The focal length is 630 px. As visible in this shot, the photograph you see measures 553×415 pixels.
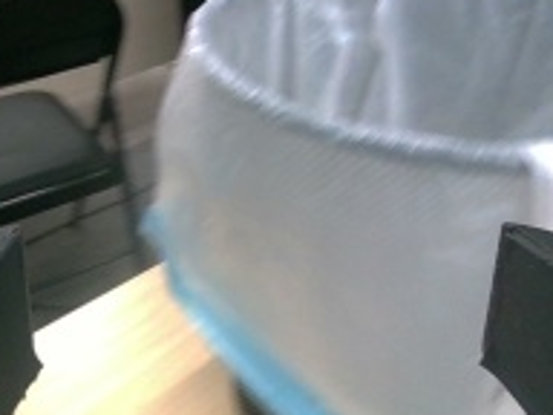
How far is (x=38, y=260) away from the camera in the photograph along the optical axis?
1561 millimetres

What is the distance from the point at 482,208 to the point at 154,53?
6.194ft

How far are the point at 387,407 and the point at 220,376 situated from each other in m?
0.223

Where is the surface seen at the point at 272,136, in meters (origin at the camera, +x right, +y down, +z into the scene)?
(-0.002, -0.027, 0.239)

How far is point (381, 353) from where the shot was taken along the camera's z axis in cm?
25.0

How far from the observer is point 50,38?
96.3 cm

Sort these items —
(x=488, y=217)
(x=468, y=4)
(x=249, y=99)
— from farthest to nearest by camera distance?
(x=468, y=4), (x=249, y=99), (x=488, y=217)

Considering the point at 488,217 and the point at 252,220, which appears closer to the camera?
the point at 488,217

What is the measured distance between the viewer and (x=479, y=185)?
0.212 meters

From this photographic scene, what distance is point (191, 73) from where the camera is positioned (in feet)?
0.898

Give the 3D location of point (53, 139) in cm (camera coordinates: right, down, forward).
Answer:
(-43.7, -13.3, 118.4)

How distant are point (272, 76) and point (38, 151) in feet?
2.920

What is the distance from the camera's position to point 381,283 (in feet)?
0.780

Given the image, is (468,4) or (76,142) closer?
(468,4)

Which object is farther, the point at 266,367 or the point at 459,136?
the point at 459,136

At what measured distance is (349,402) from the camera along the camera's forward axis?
0.269m

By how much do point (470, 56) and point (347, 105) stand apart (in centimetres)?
7.9

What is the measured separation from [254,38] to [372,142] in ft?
0.564

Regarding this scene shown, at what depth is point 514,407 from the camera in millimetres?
259

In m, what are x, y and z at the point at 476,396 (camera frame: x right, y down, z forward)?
(0.076, 0.073, 0.249)

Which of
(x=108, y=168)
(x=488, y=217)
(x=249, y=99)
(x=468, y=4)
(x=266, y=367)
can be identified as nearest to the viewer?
(x=488, y=217)

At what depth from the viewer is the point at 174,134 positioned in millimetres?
295

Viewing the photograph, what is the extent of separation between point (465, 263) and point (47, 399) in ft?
1.078
